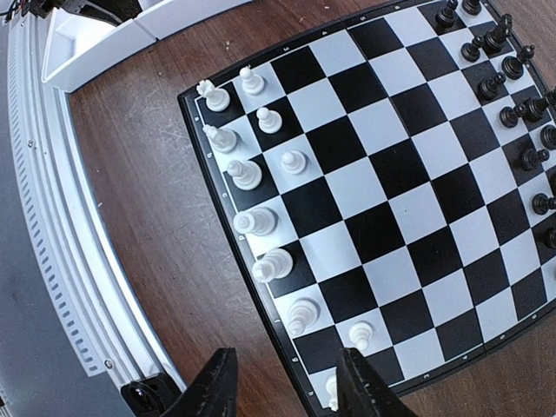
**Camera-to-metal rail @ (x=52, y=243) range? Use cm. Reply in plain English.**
The camera is 25.6 cm from the metal rail @ (x=52, y=243).

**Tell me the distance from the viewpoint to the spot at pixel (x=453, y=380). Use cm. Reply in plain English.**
18.1 cm from the camera.

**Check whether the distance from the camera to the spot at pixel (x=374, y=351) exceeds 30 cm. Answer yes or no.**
no

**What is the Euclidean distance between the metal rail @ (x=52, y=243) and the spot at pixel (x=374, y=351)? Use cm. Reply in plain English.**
I'd say 33.1 cm.

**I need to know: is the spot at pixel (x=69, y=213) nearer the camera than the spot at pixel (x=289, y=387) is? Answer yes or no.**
no

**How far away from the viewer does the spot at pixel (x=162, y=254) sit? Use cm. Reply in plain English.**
Approximately 22.9 cm.

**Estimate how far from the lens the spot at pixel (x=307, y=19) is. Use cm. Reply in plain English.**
The spot at pixel (x=307, y=19) sits about 21.3 cm away.

